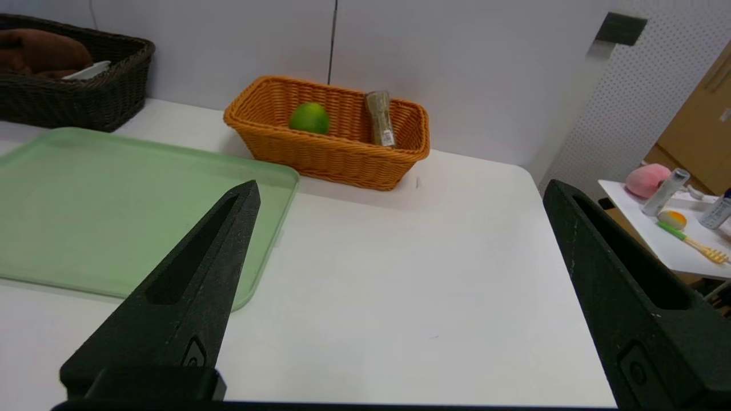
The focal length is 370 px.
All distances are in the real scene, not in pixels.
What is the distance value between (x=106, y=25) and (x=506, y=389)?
2.626 ft

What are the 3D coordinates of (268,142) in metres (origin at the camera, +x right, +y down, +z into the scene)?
(-0.142, -0.096, 0.527)

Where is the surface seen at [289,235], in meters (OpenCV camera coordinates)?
(-0.100, 0.031, 0.474)

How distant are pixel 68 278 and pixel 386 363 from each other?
328mm

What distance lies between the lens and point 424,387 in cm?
33.9

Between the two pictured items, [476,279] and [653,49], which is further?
[653,49]

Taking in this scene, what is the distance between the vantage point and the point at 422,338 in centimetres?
38.2

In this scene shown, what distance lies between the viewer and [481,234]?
538mm

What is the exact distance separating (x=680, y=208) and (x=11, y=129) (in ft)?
5.378

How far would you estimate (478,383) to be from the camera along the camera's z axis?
0.351 metres

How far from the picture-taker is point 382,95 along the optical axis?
0.615 meters

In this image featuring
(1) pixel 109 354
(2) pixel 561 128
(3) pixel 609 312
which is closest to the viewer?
(1) pixel 109 354

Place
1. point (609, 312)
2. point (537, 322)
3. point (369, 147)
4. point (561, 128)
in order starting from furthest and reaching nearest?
1. point (561, 128)
2. point (369, 147)
3. point (537, 322)
4. point (609, 312)

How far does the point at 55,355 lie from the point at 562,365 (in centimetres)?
47.2

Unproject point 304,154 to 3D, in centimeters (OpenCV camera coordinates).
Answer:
(-9.1, -8.1, 53.7)

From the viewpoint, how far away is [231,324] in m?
0.360

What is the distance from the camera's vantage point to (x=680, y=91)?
1295 millimetres

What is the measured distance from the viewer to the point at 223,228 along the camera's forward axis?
100 mm

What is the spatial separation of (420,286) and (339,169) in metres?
0.217

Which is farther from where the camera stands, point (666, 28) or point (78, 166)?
point (666, 28)

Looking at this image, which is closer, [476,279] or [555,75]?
[476,279]

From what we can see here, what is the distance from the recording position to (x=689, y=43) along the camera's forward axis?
121.0 cm

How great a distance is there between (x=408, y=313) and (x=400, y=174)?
0.722ft
